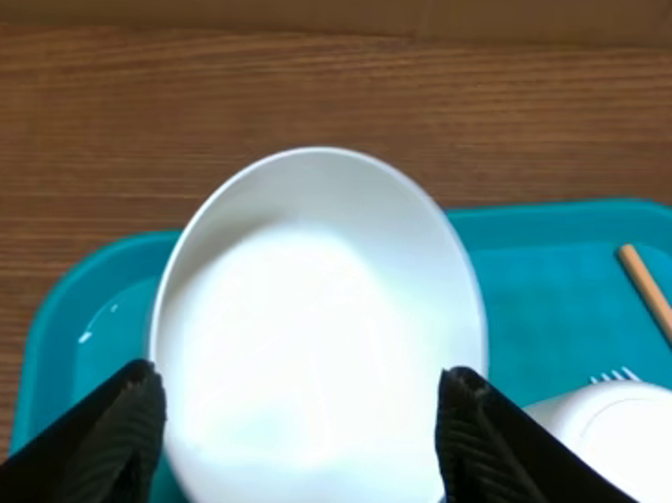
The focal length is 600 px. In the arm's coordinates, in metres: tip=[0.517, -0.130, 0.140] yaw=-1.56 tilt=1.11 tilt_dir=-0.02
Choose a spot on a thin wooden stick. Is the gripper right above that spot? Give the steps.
Thin wooden stick: pixel (641, 278)
Going straight down, the gripper lands at: (279, 494)
Offset right in the image ≈ 0.158 m
Offset up in the image ≈ 0.094 m
Image right, in the arm's axes = (cos(yaw), sin(yaw)) = (cos(-1.56), sin(-1.56)) = (0.011, -1.000)
Image up, in the arm's axes = (-sin(yaw), cos(yaw)) = (1.000, 0.011)
Move = offset right × image right + offset up × image up = 0.158 × (0.011, -1.000) + 0.094 × (1.000, 0.011) = (0.096, -0.157) m
Target = tip + move = (0.517, -0.130) + (0.096, -0.157) = (0.613, -0.287) m
Distance to move = √(0.096² + (-0.157)²) = 0.184 m
Lined up (within 0.02 m)? 0.184 ≥ 0.02, so no
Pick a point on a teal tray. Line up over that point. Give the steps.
Teal tray: pixel (571, 327)
Going straight down, the gripper lands at: (279, 494)
Offset right in the image ≈ 0.124 m
Offset up in the image ≈ 0.074 m
Image right, in the arm's axes = (cos(yaw), sin(yaw)) = (cos(-1.56), sin(-1.56)) = (0.011, -1.000)
Image up, in the arm's axes = (-sin(yaw), cos(yaw)) = (1.000, 0.011)
Move = offset right × image right + offset up × image up = 0.124 × (0.011, -1.000) + 0.074 × (1.000, 0.011) = (0.075, -0.123) m
Target = tip + move = (0.517, -0.130) + (0.075, -0.123) = (0.592, -0.253) m
Distance to move = √(0.075² + (-0.123)²) = 0.144 m
Lined up to begin with (within 0.02 m)? 0.144 ≥ 0.02, so no
